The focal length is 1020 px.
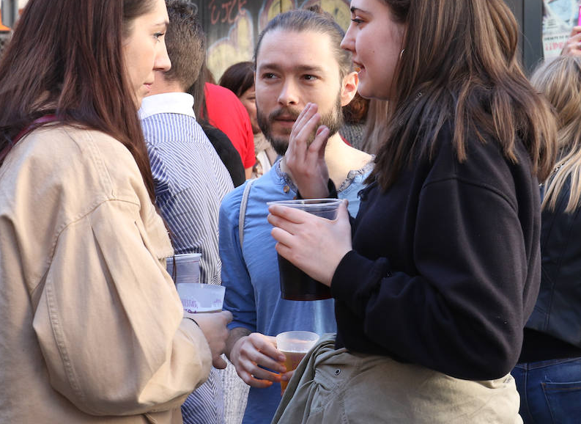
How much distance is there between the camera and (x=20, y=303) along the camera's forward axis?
1.94 meters

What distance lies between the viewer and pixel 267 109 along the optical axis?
3026mm

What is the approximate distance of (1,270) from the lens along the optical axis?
1.93 metres

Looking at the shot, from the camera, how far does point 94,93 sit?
6.80 feet

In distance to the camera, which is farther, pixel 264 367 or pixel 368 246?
pixel 264 367

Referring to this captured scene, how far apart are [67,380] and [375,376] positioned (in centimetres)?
56

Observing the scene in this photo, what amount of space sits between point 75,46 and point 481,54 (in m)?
0.82

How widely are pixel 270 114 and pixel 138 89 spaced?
0.74m

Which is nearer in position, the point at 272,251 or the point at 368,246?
the point at 368,246

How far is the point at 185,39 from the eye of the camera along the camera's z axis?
3824 mm

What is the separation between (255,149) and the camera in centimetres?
708

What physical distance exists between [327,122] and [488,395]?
3.90 ft

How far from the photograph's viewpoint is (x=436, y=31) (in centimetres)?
198

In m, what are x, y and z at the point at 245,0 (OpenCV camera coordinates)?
(-0.43, -2.04, 9.81)

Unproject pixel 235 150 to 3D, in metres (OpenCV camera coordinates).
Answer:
(-0.26, -0.29, 4.83)

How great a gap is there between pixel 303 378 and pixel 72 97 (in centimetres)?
73

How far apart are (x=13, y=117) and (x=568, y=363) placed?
2034 mm

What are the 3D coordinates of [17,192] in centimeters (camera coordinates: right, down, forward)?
(-51, -4, 194)

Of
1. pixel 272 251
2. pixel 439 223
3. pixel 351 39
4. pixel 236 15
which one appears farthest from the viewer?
pixel 236 15

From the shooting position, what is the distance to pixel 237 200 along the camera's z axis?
2.91 metres

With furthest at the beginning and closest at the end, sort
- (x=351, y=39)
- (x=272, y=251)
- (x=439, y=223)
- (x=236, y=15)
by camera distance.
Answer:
(x=236, y=15) → (x=272, y=251) → (x=351, y=39) → (x=439, y=223)

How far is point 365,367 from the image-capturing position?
1.94m

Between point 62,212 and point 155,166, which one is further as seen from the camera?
point 155,166
